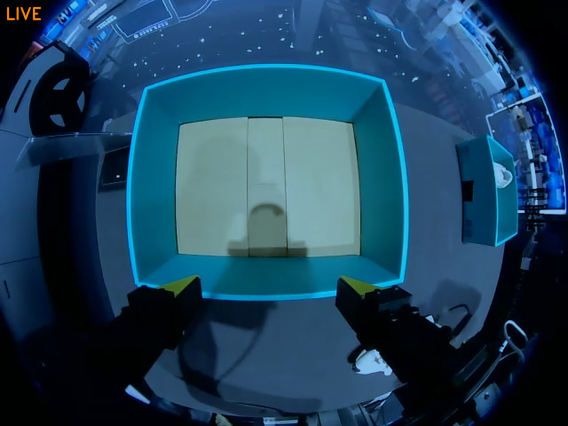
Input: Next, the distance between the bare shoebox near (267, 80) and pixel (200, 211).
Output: 25.2 centimetres.
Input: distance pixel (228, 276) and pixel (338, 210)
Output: 22.1 centimetres.
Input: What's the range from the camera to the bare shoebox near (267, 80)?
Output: 22.4 centimetres.
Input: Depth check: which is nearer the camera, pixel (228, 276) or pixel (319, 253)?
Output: Pixel (228, 276).
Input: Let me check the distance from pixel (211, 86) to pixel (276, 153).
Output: 16.5 centimetres.
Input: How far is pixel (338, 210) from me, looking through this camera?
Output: 33.3 centimetres.
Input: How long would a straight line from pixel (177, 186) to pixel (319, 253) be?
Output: 29.5 centimetres.
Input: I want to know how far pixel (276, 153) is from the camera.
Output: 32.9 centimetres.
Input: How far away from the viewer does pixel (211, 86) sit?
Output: 22.5 centimetres.
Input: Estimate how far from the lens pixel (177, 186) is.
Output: 32.5 centimetres.
